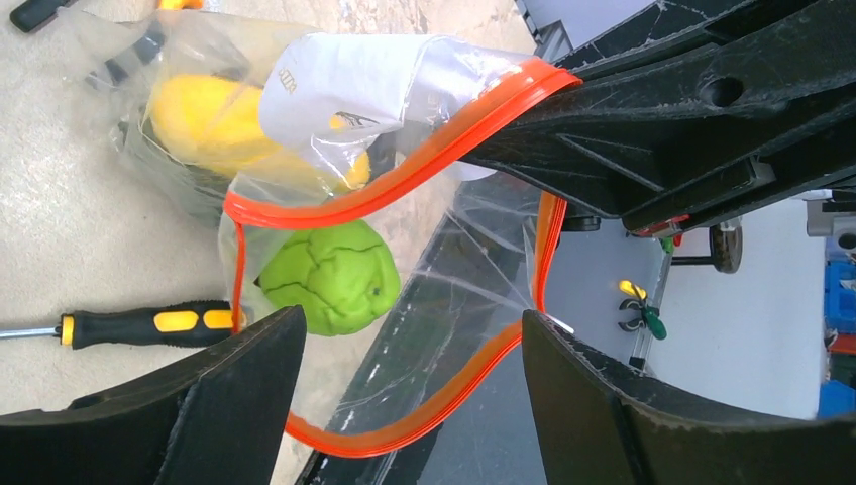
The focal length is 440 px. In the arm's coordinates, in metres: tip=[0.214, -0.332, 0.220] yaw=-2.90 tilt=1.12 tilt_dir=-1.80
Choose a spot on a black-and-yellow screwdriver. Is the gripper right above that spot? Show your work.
Black-and-yellow screwdriver: at (191, 323)
Spot straight below the gripper: (222, 297)
Error right in the picture ≈ -0.021 m
Error up in the picture ≈ -0.014 m
Picture right, in the arm's axes = (cos(yaw), sin(yaw)) = (cos(-2.90), sin(-2.90)) = (-0.971, -0.239)
Picture up, in the arm's axes = (-sin(yaw), cos(yaw)) = (0.239, -0.971)
Move = error right * picture right + error up * picture up = -0.021 * (-0.971, -0.239) + (-0.014) * (0.239, -0.971) = (0.017, 0.019) m
Target = tip + move = (0.214, -0.332) + (0.017, 0.019) = (0.231, -0.313) m
Distance to move = sqrt(0.017^2 + 0.019^2) = 0.025 m
Lined up (within 0.02 m)? 0.025 >= 0.02, so no
